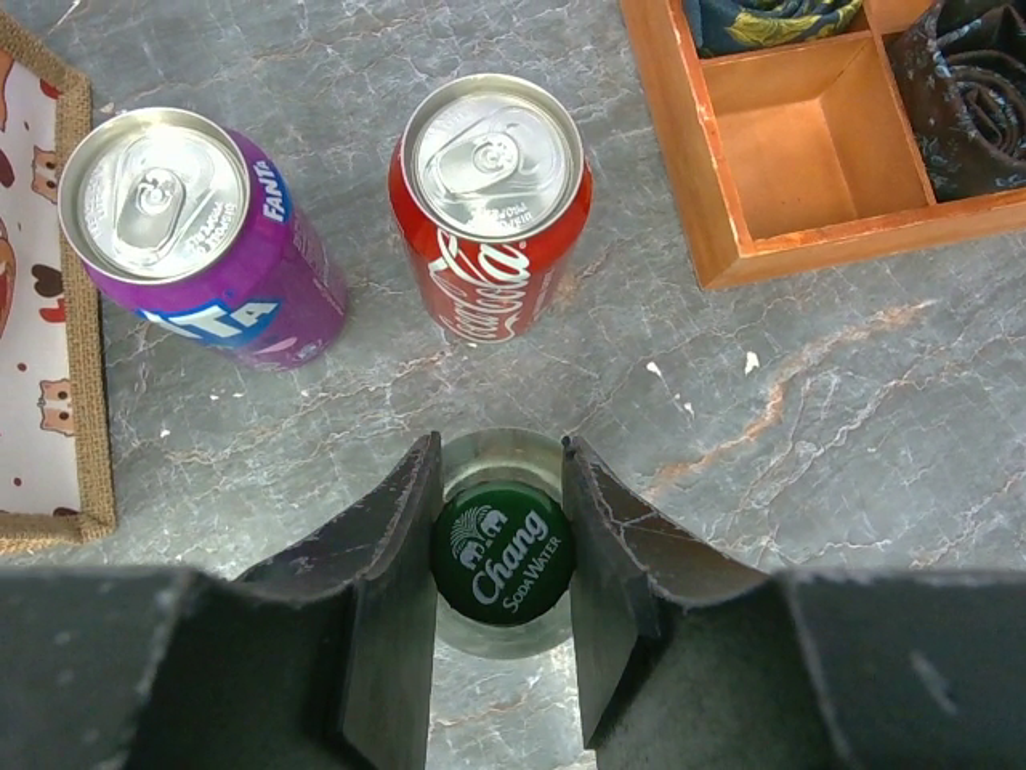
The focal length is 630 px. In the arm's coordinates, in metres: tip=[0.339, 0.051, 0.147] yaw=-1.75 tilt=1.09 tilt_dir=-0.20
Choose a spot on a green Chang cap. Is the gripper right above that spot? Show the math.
Green Chang cap: at (499, 555)
Where the gripper would land: (505, 457)
Offset right in the picture ≈ -0.002 m
Offset up in the picture ≈ -0.021 m
Picture right, in the arm's axes = (cos(yaw), sin(yaw)) = (cos(-1.75), sin(-1.75)) = (-0.178, -0.984)
Picture up, in the arm's axes = (-sin(yaw), cos(yaw)) = (0.984, -0.178)
Move = offset right · picture right + offset up · picture up = -0.002 · (-0.178, -0.984) + (-0.021) · (0.984, -0.178) = (-0.020, 0.006) m
New position = tip + move = (0.339, 0.051) + (-0.020, 0.006) = (0.319, 0.057) m
Length of the move = √((-0.020)² + 0.006²) = 0.021 m
Lined up (within 0.02 m)? 0.021 ≥ 0.02, so no
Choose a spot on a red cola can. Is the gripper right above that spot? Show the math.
Red cola can: at (489, 199)
Where the gripper would land: (505, 457)
Offset right in the picture ≈ -0.004 m
Offset up in the picture ≈ 0.078 m
Picture right, in the arm's axes = (cos(yaw), sin(yaw)) = (cos(-1.75), sin(-1.75)) = (-0.178, -0.984)
Picture up, in the arm's axes = (-sin(yaw), cos(yaw)) = (0.984, -0.178)
Move = offset right · picture right + offset up · picture up = -0.004 · (-0.178, -0.984) + 0.078 · (0.984, -0.178) = (0.077, -0.010) m
New position = tip + move = (0.339, 0.051) + (0.077, -0.010) = (0.416, 0.041) m
Length of the move = √(0.077² + (-0.010)²) = 0.078 m
Lined up (within 0.02 m)? 0.078 ≥ 0.02, so no
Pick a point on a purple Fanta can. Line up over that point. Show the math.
Purple Fanta can: at (191, 239)
Where the gripper would land: (505, 457)
Offset right in the picture ≈ -0.090 m
Offset up in the picture ≈ 0.064 m
Picture right, in the arm's axes = (cos(yaw), sin(yaw)) = (cos(-1.75), sin(-1.75)) = (-0.178, -0.984)
Picture up, in the arm's axes = (-sin(yaw), cos(yaw)) = (0.984, -0.178)
Move = offset right · picture right + offset up · picture up = -0.090 · (-0.178, -0.984) + 0.064 · (0.984, -0.178) = (0.079, 0.077) m
New position = tip + move = (0.339, 0.051) + (0.079, 0.077) = (0.418, 0.128) m
Length of the move = √(0.079² + 0.077²) = 0.110 m
Lined up before moving (within 0.02 m)? 0.110 ≥ 0.02, so no
